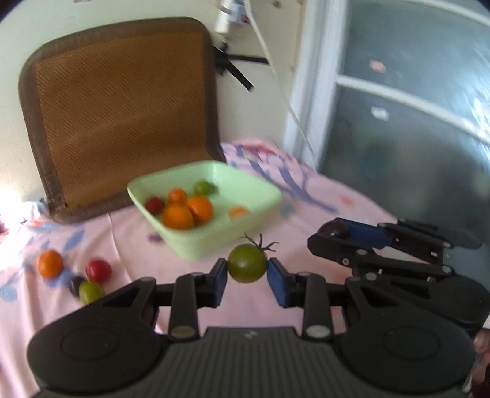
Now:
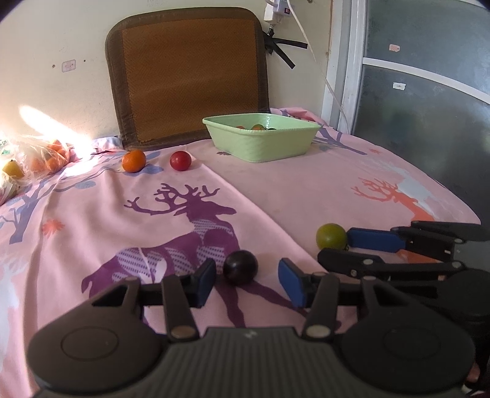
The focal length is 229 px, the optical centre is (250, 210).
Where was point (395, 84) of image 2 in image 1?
[373, 109]
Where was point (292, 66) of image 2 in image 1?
[250, 88]
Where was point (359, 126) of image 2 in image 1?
[328, 159]
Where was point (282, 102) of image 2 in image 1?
[237, 132]
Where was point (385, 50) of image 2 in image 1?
[363, 67]
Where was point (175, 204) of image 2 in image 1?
hidden
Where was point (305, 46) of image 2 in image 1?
[267, 62]
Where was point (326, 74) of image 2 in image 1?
[291, 97]
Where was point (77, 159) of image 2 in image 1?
[5, 231]
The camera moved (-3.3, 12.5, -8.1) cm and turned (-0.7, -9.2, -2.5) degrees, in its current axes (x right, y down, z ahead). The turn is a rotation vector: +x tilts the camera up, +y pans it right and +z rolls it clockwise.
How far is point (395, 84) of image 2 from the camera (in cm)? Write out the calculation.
In image 1: (373, 109)
Lens distortion: too large to triangulate
Depth by eye: about 47.0 cm
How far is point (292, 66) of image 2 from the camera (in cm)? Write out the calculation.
In image 1: (250, 88)
Lens distortion: too large to triangulate
Depth by eye: about 57.1 cm
